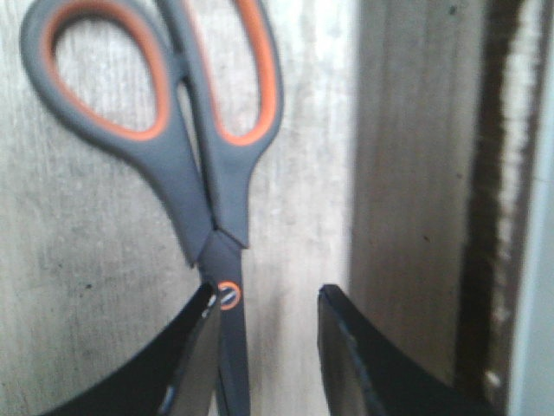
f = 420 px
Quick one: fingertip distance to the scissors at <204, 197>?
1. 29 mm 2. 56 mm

2. 56 mm

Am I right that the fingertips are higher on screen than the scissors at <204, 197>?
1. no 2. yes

1. no

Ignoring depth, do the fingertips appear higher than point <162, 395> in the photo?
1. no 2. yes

2. yes

